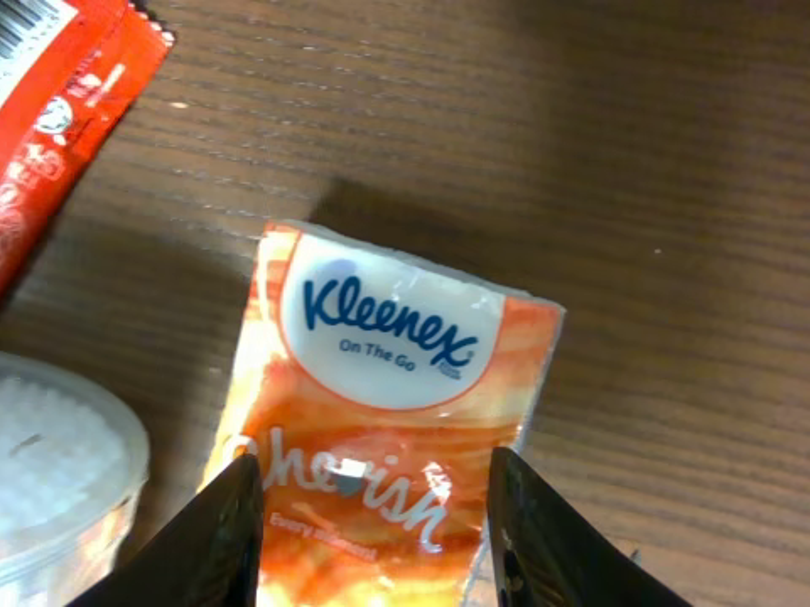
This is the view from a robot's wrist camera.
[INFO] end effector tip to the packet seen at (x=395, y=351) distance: 3 cm
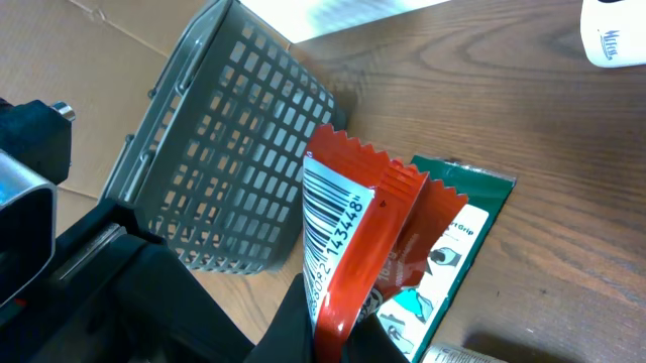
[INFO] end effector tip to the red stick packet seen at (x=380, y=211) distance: 4 cm
